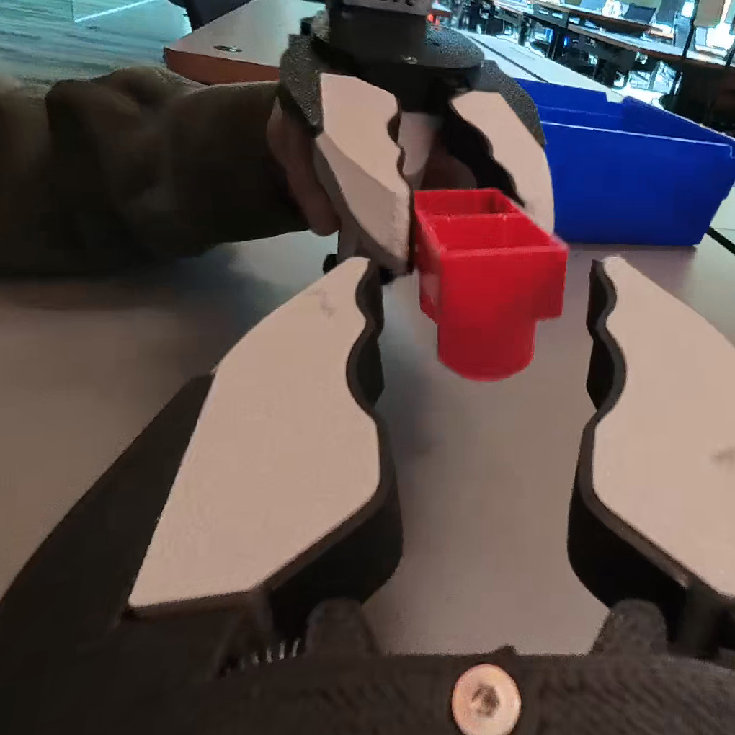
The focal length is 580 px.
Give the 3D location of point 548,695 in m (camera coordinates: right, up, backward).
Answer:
(0.017, -0.028, -0.052)

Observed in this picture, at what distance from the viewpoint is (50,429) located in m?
0.262

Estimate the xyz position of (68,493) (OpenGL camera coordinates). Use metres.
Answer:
(-0.099, -0.041, -0.237)

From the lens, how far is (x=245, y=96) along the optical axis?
299 mm

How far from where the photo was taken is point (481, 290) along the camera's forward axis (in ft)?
0.433

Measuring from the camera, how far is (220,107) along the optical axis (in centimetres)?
30.1

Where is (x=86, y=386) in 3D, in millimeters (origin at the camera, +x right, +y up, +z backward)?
(-115, -4, -283)

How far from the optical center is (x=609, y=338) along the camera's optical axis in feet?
0.307

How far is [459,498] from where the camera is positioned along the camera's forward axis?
0.242 meters

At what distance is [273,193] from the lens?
0.310 metres

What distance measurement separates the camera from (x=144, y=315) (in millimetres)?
331

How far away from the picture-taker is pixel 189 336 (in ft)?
1.045
